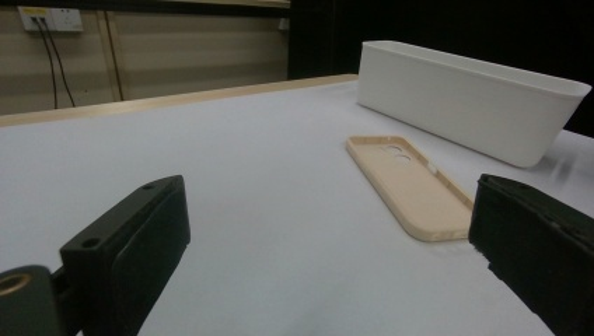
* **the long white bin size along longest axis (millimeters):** 254
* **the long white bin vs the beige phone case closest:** beige phone case
